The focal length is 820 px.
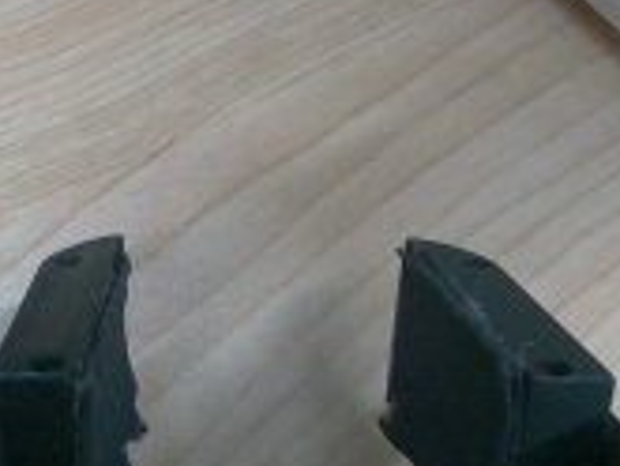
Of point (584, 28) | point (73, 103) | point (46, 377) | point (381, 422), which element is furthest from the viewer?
point (584, 28)

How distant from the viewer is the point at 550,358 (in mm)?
74

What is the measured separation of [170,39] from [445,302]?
8.2cm

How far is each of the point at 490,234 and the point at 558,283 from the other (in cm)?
1.2

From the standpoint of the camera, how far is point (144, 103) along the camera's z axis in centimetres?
13.6

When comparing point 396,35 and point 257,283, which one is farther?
point 396,35

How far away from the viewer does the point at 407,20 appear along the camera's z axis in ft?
0.505

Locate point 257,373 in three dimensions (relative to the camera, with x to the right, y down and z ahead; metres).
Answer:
(-0.008, 0.020, 0.115)

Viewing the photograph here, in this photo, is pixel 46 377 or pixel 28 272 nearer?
pixel 46 377

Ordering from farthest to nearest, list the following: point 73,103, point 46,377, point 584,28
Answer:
point 584,28, point 73,103, point 46,377

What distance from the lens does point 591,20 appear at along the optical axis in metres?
0.160

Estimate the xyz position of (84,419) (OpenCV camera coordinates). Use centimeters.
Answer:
(-2.0, 1.7, 7.1)

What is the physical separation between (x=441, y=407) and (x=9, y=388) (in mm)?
43

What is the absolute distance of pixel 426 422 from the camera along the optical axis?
0.089 meters

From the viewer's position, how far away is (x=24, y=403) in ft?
0.226

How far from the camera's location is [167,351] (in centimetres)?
11.5

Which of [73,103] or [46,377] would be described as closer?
[46,377]

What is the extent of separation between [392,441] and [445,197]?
42 mm

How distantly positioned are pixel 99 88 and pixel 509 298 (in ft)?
0.270

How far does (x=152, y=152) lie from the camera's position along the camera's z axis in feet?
0.432

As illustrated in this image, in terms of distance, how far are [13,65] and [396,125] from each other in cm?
6.6

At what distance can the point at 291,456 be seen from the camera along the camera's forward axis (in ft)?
0.360

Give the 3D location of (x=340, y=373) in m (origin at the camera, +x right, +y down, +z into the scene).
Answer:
(0.004, 0.020, 0.117)
